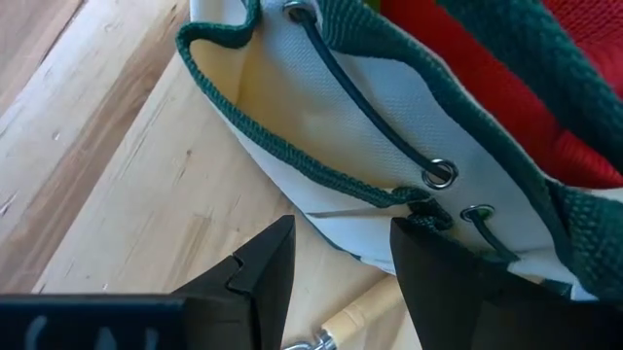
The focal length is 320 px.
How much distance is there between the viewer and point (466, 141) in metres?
0.075

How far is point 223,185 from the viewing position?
0.180 meters

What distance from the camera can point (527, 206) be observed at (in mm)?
79

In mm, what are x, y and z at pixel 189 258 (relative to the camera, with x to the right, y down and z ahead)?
(-66, 43, 167)

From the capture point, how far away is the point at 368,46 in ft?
0.243

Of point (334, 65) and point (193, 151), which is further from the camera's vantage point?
point (193, 151)

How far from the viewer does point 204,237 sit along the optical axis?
17.2 cm

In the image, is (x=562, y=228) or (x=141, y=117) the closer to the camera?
(x=562, y=228)

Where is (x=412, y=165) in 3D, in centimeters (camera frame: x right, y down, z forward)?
(2.7, -0.3, 8.7)

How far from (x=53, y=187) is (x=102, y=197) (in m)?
0.020

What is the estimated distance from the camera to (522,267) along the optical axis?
0.298 ft

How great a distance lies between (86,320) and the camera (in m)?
0.035

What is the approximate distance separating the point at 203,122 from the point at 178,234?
64mm

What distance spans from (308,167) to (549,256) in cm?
7.1

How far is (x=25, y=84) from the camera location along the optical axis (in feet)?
0.468

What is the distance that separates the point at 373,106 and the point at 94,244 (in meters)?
0.146

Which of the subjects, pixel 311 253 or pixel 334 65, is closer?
pixel 334 65
